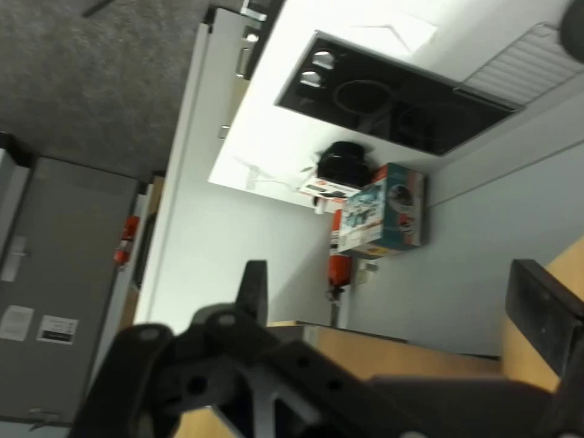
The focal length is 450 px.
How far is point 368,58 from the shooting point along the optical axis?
924 mm

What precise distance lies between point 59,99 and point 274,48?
9.678ft

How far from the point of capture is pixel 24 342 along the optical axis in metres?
4.085

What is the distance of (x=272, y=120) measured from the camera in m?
1.234

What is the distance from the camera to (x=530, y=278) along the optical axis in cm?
14.2

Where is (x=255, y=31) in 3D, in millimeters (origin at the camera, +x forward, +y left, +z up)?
(1220, 100, 512)

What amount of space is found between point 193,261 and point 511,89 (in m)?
1.242

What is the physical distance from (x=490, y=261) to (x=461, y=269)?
0.326 ft

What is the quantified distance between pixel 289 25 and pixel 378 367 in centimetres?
67.0

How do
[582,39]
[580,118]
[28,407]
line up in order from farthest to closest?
1. [28,407]
2. [580,118]
3. [582,39]

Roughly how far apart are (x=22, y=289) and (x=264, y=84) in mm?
4114

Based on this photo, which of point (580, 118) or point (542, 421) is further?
point (580, 118)

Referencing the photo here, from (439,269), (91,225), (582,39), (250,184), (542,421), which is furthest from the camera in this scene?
(91,225)

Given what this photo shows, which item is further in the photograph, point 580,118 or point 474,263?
point 474,263

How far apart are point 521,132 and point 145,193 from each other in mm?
4233

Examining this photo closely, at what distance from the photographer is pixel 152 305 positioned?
1.651m

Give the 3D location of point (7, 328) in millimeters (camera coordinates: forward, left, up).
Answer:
(4096, 2589, -996)

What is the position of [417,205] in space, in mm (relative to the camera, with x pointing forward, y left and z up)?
(1342, -377, 41)

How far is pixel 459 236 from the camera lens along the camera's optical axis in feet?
3.857

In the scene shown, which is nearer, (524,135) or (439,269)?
(524,135)

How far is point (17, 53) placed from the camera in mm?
2795

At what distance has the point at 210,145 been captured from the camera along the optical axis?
1.891 meters

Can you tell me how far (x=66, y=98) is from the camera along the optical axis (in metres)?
3.276
